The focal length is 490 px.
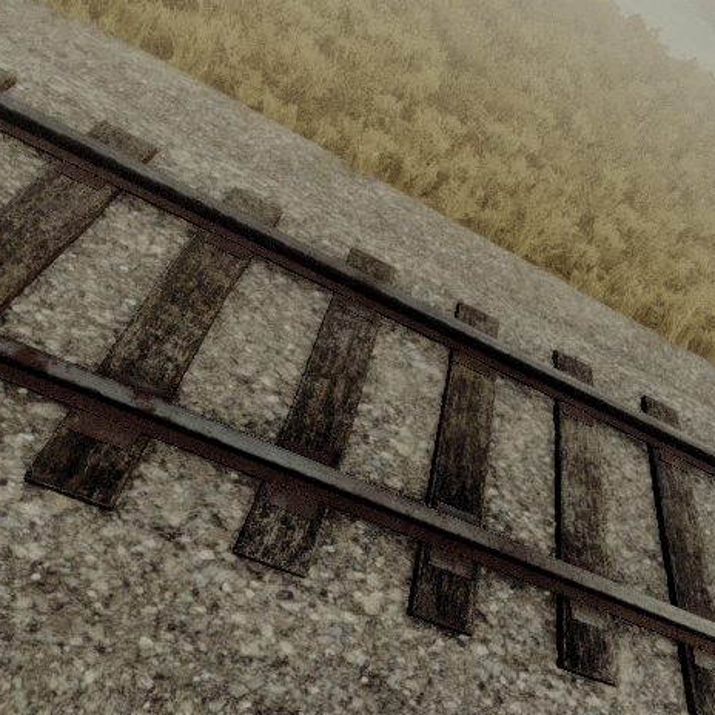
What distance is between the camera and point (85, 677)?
2.09 m

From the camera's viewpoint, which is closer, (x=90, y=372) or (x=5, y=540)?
(x=5, y=540)

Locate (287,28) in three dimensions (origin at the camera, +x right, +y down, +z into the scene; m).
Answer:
(-0.85, -4.02, 6.33)

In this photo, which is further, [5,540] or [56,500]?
[56,500]

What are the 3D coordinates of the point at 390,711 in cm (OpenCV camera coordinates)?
(17, 177, 237)

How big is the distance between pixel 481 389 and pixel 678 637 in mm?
2066

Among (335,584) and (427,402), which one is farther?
(427,402)

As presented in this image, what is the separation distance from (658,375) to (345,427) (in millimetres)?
3849

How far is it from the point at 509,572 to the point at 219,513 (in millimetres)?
1726

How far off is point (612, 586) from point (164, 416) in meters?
2.78

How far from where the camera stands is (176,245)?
11.1ft

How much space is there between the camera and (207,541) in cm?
243

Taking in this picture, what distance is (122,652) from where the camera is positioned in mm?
2158

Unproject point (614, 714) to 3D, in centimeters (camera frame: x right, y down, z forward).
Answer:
(149, 207, 269)

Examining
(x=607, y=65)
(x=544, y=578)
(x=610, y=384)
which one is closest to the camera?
(x=544, y=578)

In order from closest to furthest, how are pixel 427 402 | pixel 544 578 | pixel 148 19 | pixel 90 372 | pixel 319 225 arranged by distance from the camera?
pixel 90 372 → pixel 544 578 → pixel 427 402 → pixel 319 225 → pixel 148 19

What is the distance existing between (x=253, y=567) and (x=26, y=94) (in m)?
3.59

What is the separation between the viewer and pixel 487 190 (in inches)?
259

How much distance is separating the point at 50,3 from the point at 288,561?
5246mm

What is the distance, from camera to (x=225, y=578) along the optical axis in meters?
2.35

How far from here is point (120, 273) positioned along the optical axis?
10.2 feet

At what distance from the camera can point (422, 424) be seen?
3328 mm

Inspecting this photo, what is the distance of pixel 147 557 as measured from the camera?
229 cm
